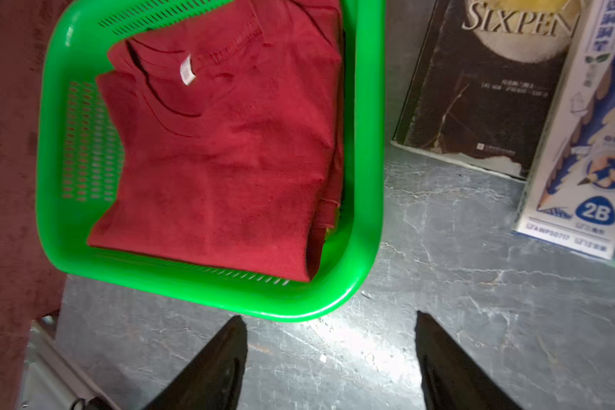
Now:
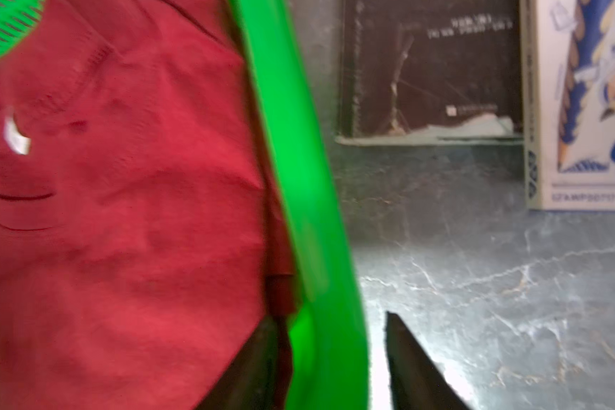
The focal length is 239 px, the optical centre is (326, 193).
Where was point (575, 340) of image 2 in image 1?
[519, 329]
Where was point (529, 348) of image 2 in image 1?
[485, 324]
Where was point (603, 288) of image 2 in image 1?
[553, 302]
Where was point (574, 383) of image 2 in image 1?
[509, 355]
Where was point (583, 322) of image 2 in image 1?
[530, 319]
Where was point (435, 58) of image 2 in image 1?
[480, 104]
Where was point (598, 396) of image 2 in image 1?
[522, 369]
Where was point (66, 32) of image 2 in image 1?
[235, 26]
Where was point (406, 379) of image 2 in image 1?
on the gripper
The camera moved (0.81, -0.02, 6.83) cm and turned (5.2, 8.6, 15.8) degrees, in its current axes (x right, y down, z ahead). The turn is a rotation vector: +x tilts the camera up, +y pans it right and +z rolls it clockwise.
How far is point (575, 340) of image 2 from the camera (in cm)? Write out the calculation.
In image 1: (519, 329)
Lens distortion: small, but non-square pixels can throw off triangulation
Depth by eye ≈ 13.1 cm
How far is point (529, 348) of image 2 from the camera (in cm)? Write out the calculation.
In image 1: (485, 324)
Lens distortion: small, but non-square pixels can throw off triangulation
Depth by eye ≈ 13.5 cm
